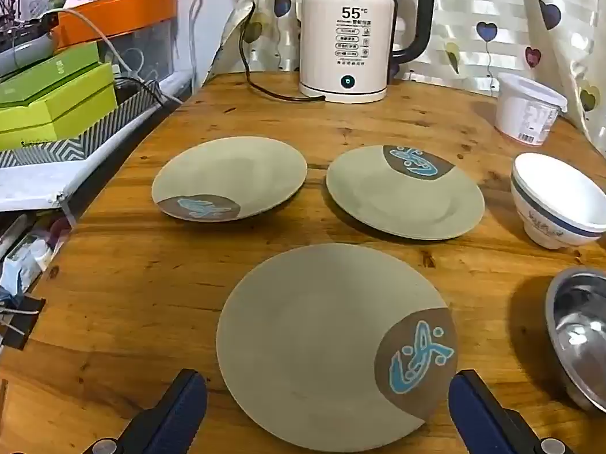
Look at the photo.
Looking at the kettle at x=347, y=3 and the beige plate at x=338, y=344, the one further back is the kettle.
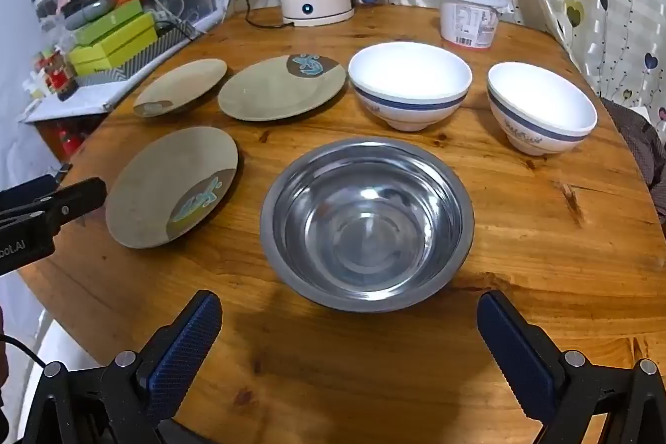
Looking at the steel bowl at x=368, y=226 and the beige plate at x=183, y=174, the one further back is the beige plate.
